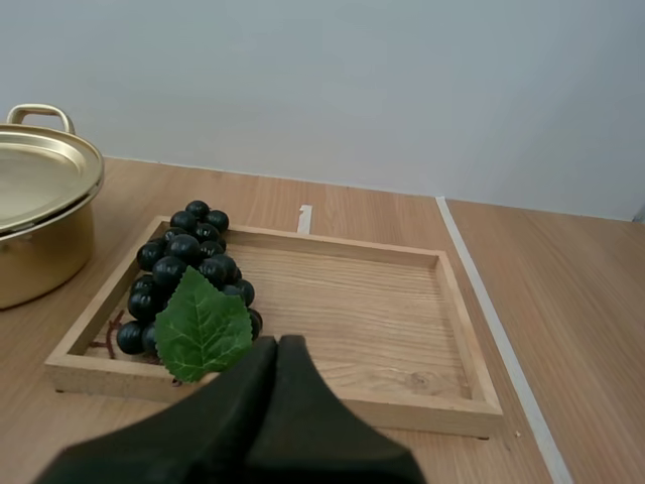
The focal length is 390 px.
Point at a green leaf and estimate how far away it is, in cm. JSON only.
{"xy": [205, 328], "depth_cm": 21.9}
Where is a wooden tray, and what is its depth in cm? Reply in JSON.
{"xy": [353, 303], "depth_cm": 30.8}
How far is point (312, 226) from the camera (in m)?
0.41
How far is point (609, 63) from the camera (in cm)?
40.2
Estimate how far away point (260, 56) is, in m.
0.41
